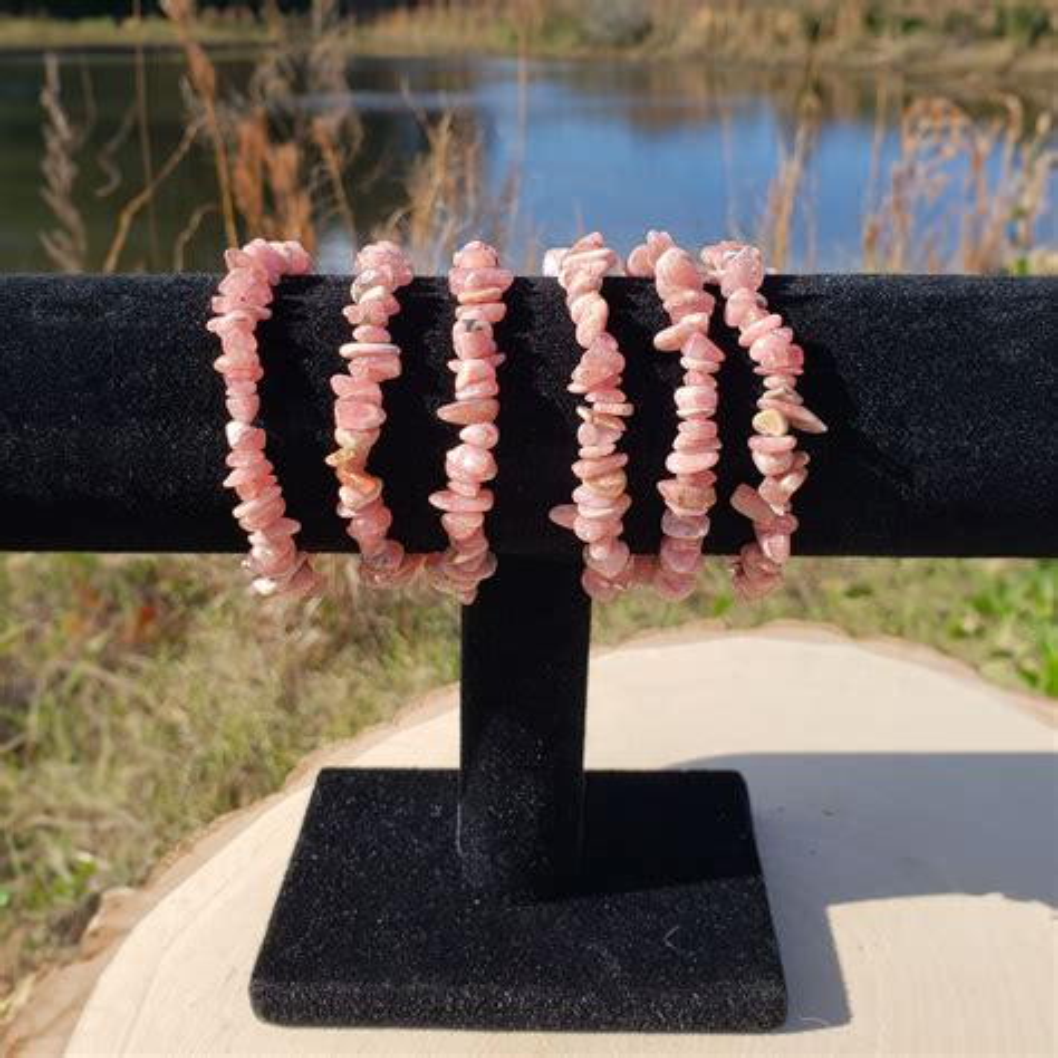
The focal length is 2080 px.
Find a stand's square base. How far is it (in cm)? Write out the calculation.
Pixel: (523, 956)
Edges: (273, 916), (768, 916)
Apparent size = 768 - 273 = 495 px
True size ~ 10.2 cm
Distance = focal length * true size / apparent size = 2080 * 10.2 / 495 = 42.9 cm
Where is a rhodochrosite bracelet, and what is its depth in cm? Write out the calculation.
Pixel: (690, 411)
Edges: (664, 233), (690, 590)
Apparent size = sqrt((690 - 664)**2 + (590 - 233)**2) = 358 px
True size ~ 6.5 cm
Distance = focal length * true size / apparent size = 2080 * 6.5 / 358 = 37.8 cm
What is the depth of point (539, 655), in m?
0.42
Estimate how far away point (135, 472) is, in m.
0.38
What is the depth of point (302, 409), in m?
0.38
